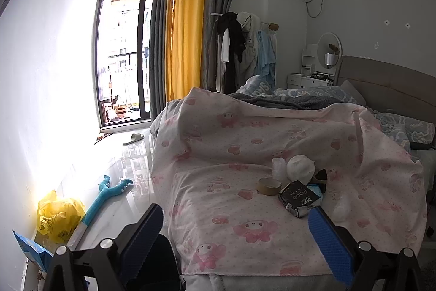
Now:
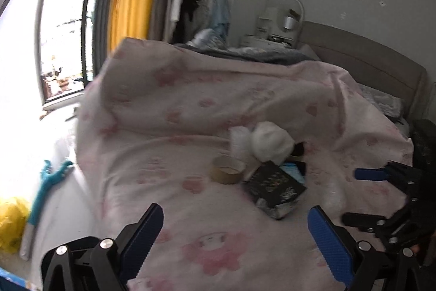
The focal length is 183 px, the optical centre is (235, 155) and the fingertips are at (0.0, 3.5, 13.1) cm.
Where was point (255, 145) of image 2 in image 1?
[288, 170]
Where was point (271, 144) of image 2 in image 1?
[298, 169]
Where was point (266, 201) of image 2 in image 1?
[291, 205]
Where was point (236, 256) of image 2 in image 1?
[268, 234]
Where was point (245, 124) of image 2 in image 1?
[283, 157]
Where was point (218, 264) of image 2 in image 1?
[256, 237]
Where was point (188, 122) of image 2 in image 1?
[244, 154]
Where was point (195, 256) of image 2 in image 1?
[242, 232]
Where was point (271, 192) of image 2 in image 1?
[295, 199]
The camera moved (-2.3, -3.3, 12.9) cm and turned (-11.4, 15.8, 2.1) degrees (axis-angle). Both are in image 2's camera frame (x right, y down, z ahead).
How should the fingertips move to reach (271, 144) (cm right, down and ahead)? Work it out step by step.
Same point in image 1: (298, 169)
Lens distortion: too large to triangulate
Depth: about 25.8 cm
Right of the camera = (x - centre x) * depth / focal length = (271 - 235) * 25.8 / 183 = 5.1 cm
Down from the camera = (y - centre y) * depth / focal length = (144 - 155) * 25.8 / 183 = -1.6 cm
From the fingertips = (right, down, depth) - fingertips = (5.1, -1.6, 25.8) - (0.0, 3.5, 13.1) = (5.1, -5.1, 12.7) cm
Is that point where the fingertips would close? no
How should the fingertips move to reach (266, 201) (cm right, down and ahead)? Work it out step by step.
Same point in image 1: (291, 205)
Lens distortion: too large to triangulate
Depth: about 21.4 cm
Right of the camera: about 3.8 cm
Down from the camera: about 5.6 cm
From the fingertips = (right, down, depth) - fingertips = (3.8, 5.6, 21.4) - (0.0, 3.5, 13.1) = (3.8, 2.1, 8.3) cm
Is that point where the fingertips would close? no
